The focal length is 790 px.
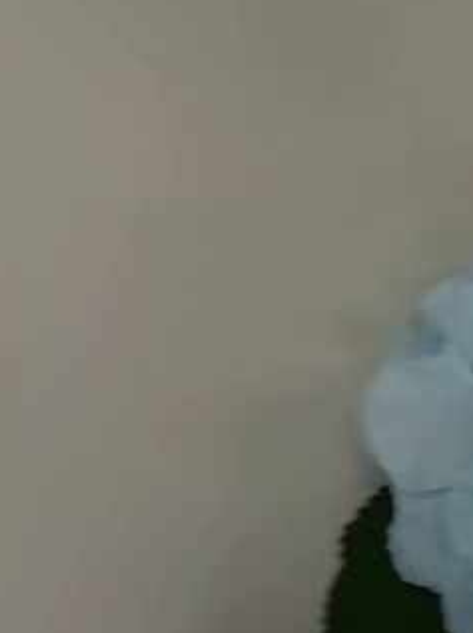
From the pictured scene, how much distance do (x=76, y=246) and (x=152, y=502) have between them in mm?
90

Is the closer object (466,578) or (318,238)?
(466,578)

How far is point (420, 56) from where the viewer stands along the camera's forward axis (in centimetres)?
27.3

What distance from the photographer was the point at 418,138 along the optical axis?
0.275m

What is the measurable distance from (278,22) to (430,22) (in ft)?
0.184

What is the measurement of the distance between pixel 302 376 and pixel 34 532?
0.336 feet

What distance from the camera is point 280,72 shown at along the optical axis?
0.878ft

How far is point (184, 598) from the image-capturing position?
0.914 feet

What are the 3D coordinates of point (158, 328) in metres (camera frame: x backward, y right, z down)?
(-0.270, -0.026, 0.003)

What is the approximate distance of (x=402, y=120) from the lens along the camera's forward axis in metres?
0.274

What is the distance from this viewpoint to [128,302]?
26.9 cm

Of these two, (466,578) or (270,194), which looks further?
(270,194)

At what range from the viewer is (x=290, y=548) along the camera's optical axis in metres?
0.281

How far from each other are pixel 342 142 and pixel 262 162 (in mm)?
30

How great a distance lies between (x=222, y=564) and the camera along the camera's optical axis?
0.915 ft

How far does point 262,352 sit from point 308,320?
1.9 cm

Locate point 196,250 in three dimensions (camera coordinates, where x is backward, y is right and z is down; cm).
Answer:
(-27.0, -1.4, -2.3)

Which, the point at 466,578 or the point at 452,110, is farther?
the point at 452,110

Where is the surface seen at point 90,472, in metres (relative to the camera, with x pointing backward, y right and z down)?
(-0.272, -0.048, 0.051)

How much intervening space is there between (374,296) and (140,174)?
0.092 metres

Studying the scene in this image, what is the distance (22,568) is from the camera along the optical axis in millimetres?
272
